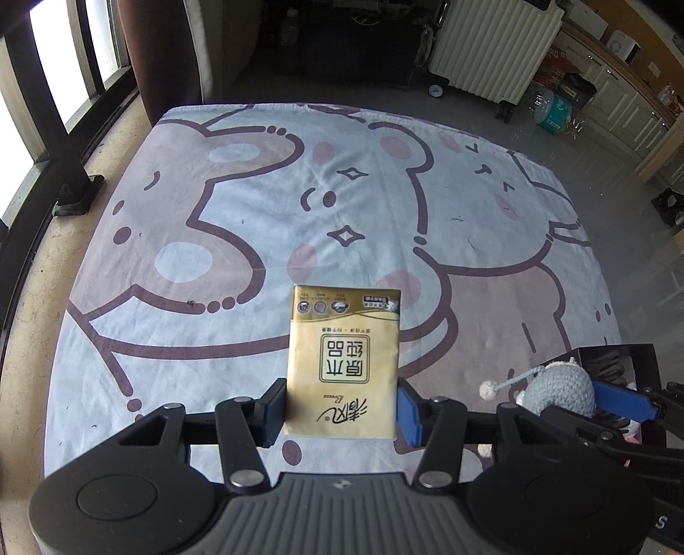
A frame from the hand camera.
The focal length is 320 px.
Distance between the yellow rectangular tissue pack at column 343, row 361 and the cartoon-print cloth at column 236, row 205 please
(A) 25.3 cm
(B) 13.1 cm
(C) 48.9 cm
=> (A) 25.3 cm
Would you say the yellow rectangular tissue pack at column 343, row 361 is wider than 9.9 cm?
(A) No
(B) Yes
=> (A) No
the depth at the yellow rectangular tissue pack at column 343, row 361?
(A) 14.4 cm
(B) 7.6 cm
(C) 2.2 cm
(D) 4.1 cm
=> (A) 14.4 cm
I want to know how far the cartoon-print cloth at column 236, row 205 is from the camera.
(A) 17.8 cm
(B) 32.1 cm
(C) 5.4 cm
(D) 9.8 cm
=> (B) 32.1 cm
